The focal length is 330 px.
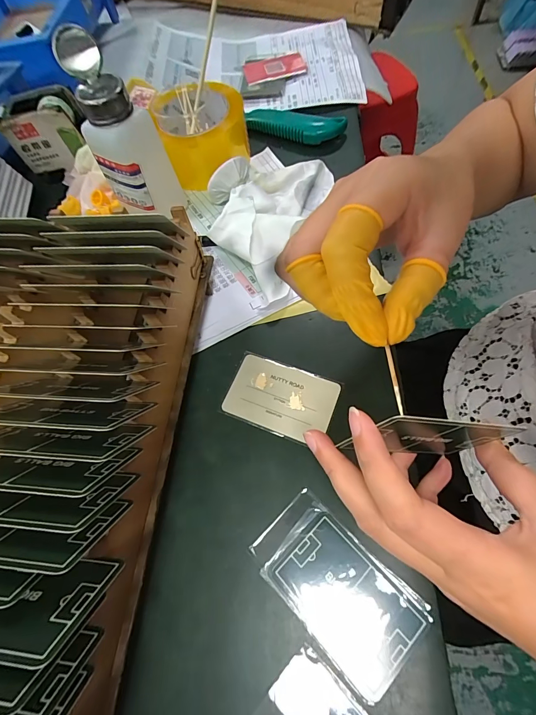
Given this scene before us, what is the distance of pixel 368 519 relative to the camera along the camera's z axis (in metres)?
0.161

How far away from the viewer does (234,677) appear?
0.641 feet

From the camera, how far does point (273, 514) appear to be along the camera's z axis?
232 millimetres

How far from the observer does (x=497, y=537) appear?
0.143 m

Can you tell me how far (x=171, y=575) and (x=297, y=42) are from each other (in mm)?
673

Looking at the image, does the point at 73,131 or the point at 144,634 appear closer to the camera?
the point at 144,634

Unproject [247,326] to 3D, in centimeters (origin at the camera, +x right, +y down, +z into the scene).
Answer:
(-1.8, -2.8, 30.1)

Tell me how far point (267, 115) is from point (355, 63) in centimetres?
16.1

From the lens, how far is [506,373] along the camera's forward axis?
1.044 feet

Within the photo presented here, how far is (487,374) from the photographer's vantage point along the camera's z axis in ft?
1.101

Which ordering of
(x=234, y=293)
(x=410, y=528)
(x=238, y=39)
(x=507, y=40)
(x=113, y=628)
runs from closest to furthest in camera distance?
(x=410, y=528), (x=113, y=628), (x=234, y=293), (x=238, y=39), (x=507, y=40)

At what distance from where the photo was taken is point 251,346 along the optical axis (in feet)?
0.958

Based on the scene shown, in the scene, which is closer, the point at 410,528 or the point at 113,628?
the point at 410,528

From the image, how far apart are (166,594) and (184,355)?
166 millimetres

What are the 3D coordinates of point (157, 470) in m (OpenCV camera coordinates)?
(-0.077, 0.080, 0.232)

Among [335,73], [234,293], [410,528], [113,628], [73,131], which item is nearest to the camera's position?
[410,528]

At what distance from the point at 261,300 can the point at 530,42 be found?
2212 mm

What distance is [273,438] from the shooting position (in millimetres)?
255

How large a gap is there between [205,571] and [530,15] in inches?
100.41

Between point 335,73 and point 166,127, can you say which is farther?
point 335,73

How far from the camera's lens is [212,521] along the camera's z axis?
0.761ft

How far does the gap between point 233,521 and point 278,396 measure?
97 millimetres

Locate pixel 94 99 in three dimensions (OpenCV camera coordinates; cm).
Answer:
(-13.6, -20.2, 26.0)
